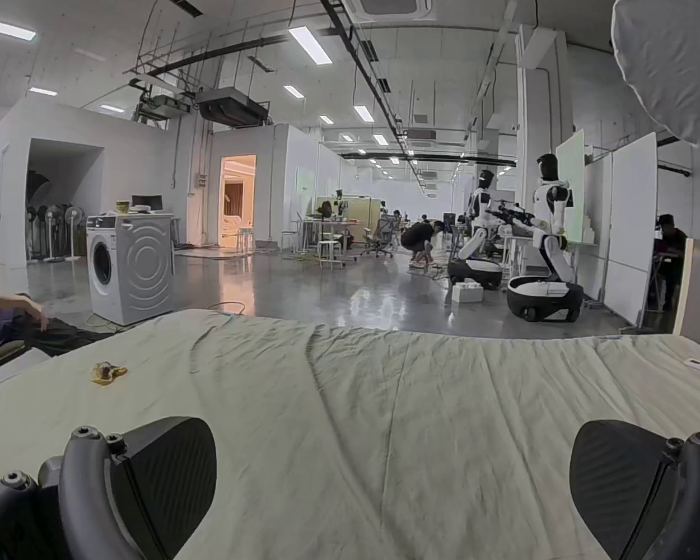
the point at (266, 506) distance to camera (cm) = 34
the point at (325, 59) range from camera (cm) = 426
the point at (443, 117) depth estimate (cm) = 703
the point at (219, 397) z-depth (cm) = 59
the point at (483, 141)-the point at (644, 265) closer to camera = point at (644, 265)
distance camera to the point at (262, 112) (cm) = 664
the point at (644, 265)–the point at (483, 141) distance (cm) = 557
